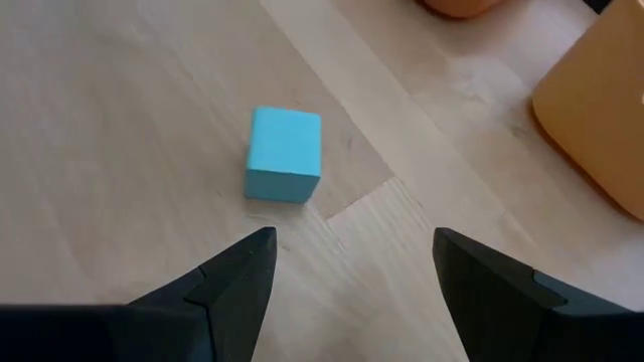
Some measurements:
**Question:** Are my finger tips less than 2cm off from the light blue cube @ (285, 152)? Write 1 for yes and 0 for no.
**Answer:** 0

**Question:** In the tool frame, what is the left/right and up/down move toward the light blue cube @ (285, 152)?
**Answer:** left: 2.6cm, then up: 2.1cm

